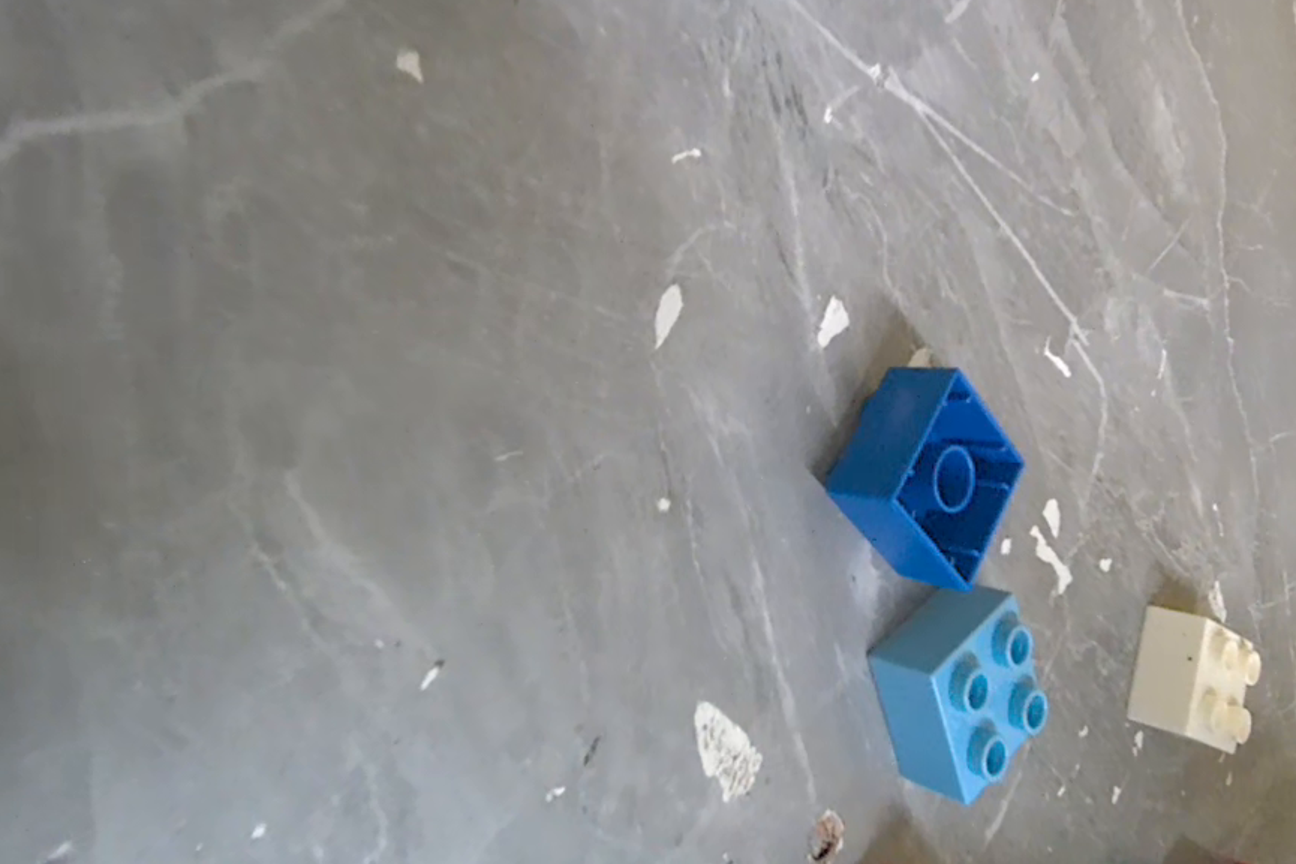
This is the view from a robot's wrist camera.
Fingers open to 19 mm. Is the white brick at x=1191, y=674 narrow enough for them?
(A) Yes (B) No
B
camera fixed. does the white brick at x=1191, y=674 move left or right to get centred horizontally?
(A) left (B) right
A
